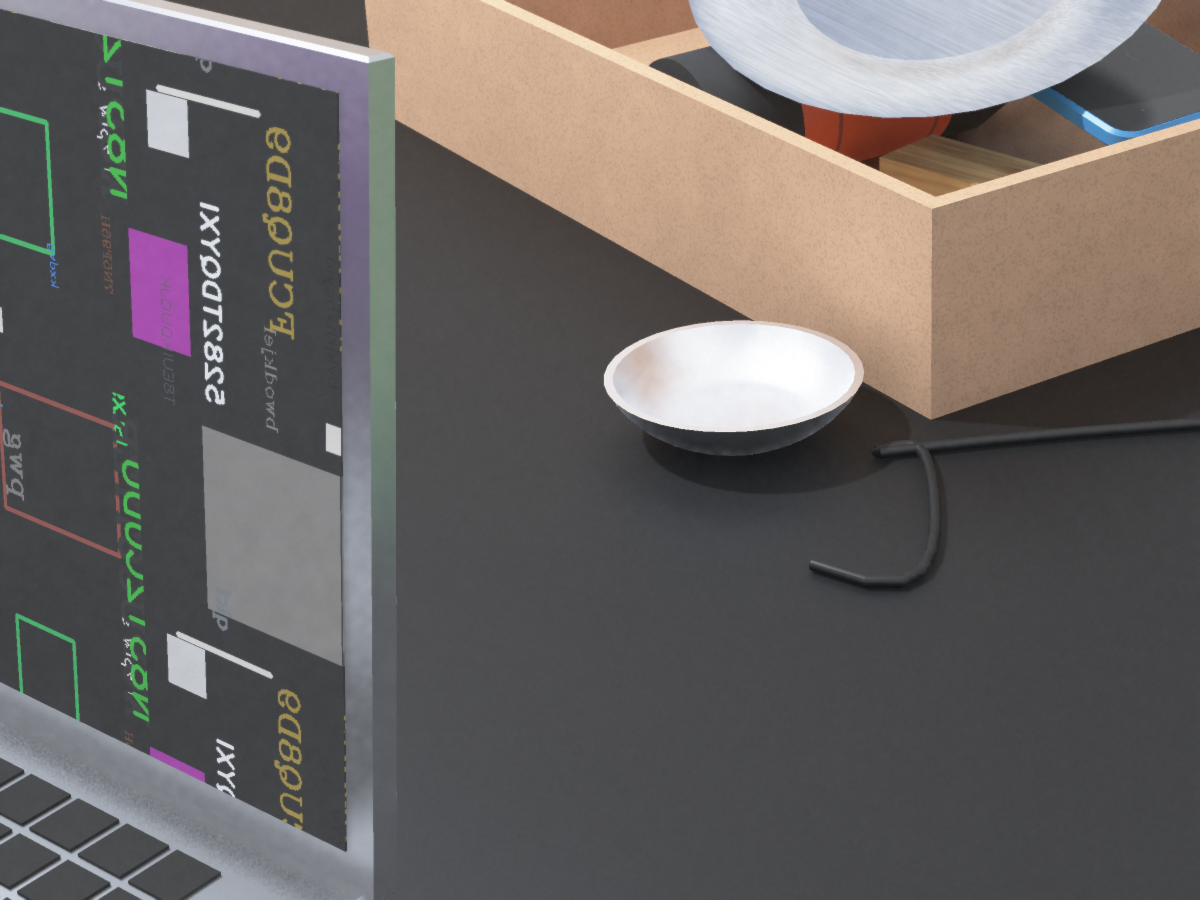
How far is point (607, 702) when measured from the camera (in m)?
0.722

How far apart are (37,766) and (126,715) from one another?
3.2 centimetres

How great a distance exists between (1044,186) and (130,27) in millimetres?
359

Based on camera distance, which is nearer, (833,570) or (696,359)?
(833,570)

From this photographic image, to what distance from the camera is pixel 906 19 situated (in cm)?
102.6

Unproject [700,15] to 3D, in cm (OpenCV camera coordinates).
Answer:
(4.0, -17.2, 103.5)

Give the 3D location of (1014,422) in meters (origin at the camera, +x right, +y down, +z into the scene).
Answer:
(0.137, -0.009, 0.862)

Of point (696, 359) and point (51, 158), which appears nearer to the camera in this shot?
point (51, 158)

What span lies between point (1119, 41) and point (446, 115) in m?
0.293

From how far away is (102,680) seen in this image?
26.68 inches

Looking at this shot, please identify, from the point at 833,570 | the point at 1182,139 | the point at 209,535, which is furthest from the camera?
the point at 1182,139

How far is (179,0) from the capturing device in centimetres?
134.0

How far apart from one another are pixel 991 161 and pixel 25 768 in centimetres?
48.3

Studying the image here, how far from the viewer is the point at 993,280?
85.9 cm

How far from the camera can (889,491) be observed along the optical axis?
2.702ft

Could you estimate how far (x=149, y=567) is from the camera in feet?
2.137

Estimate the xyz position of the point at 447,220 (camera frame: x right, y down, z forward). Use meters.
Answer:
(-0.061, -0.092, 1.049)

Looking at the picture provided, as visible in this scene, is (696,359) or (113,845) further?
(696,359)

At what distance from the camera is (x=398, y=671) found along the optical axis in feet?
2.436

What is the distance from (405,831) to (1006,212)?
1.016ft

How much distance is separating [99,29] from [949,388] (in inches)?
13.98

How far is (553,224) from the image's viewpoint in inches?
40.90

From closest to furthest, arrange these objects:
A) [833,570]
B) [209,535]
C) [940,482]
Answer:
[209,535]
[833,570]
[940,482]
